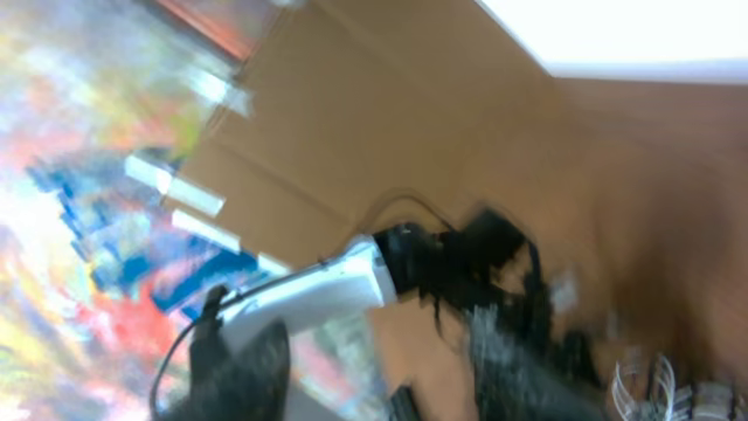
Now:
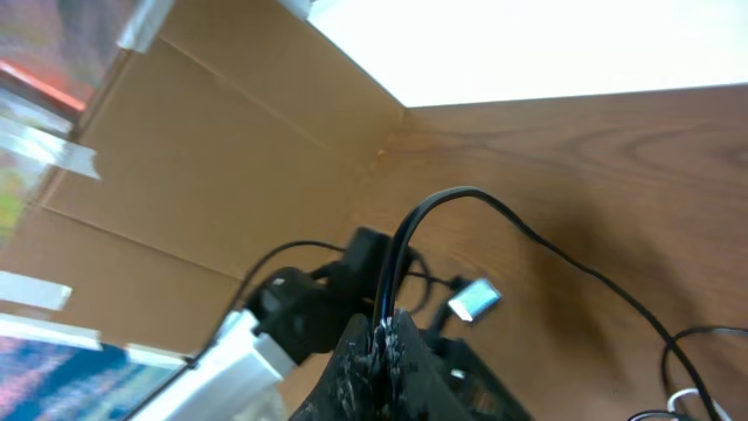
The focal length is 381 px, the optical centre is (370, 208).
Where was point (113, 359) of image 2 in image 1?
[249, 262]
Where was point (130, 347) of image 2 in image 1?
[260, 255]
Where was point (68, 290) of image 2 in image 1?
[221, 204]
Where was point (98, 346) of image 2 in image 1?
[238, 250]
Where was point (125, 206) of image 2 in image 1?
[266, 142]
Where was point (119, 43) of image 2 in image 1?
[275, 2]
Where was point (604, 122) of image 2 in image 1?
out of view
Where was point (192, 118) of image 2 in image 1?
[325, 69]
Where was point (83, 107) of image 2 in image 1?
[245, 56]
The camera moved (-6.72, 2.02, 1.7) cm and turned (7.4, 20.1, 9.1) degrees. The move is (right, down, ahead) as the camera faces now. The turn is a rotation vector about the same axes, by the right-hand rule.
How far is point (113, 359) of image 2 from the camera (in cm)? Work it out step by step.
In image 1: (249, 262)
Lens distortion: small
With the camera's turn undone = (249, 262) rotated by (-7.4, -20.1, -9.1) degrees = (86, 366)
Disparity in x = 86 - 113 = -27 px
Pixels from centre = 86 - 370 = -284 px
Depth = (focal length × move right - pixels from centre × move ahead) / disparity = (381 × (-6.72) - (-284) × 1.7) / (-27) = (-2560.32 - (-482.8)) / (-27) = -2077.52 / (-27) = 76.9 cm
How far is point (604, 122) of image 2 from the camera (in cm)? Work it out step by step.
In image 1: out of view, so can't triangulate
Depth by eye ≈ 59.8 cm
